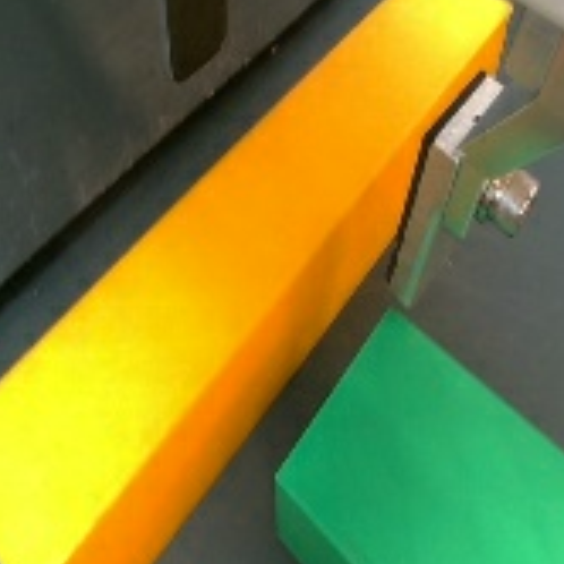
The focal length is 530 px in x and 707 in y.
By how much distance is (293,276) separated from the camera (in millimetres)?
133

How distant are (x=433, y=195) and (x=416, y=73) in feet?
0.243

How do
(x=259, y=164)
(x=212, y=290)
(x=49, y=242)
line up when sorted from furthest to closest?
(x=49, y=242), (x=259, y=164), (x=212, y=290)

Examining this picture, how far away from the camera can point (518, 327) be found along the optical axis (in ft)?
0.556

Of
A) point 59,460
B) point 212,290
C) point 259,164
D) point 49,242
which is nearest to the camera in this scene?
point 59,460

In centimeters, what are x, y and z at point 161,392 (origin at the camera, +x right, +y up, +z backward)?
(-2.7, -1.8, -11.8)

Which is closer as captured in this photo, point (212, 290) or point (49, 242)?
point (212, 290)

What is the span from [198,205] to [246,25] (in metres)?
0.100

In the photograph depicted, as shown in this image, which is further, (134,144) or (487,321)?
(134,144)

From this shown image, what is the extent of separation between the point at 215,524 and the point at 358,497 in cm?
4.5

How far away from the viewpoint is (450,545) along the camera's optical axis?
110 mm

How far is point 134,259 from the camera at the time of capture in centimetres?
13.5

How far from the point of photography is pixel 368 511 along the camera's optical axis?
11.3 cm

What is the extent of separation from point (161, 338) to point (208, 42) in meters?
0.073

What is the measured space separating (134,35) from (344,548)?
152 mm

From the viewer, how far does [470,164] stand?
100 millimetres

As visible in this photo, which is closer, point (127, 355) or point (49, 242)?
point (127, 355)

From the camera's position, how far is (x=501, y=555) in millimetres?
109

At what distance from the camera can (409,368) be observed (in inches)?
5.06

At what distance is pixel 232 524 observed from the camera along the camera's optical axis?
0.142 m

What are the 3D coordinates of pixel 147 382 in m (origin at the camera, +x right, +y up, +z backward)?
(-0.030, -0.017, -0.119)

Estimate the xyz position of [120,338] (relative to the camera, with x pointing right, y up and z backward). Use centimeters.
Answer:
(-3.8, -1.0, -12.5)

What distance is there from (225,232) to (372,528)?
0.212 ft
